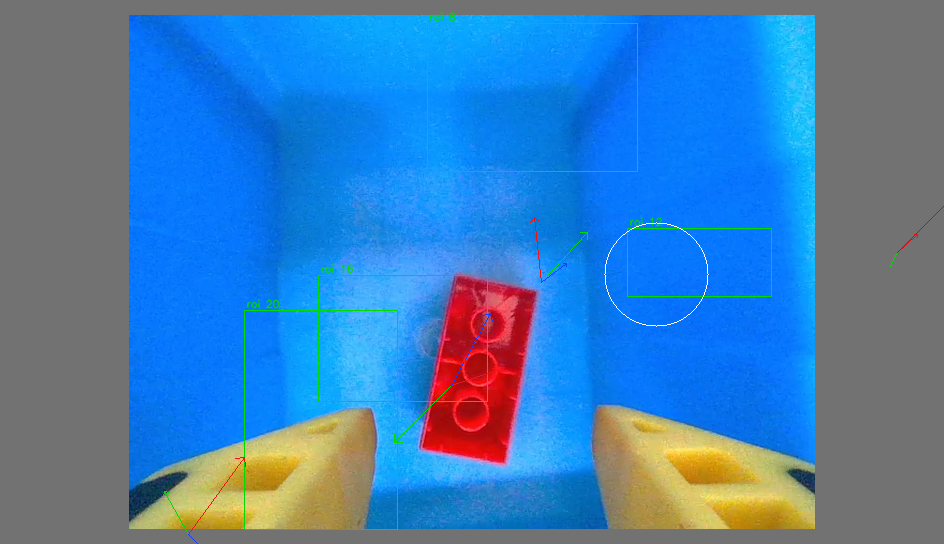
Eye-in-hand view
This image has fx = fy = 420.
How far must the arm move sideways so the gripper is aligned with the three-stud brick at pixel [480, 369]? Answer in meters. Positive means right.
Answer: -0.001
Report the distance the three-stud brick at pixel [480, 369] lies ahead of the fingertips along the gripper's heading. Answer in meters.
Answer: 0.053
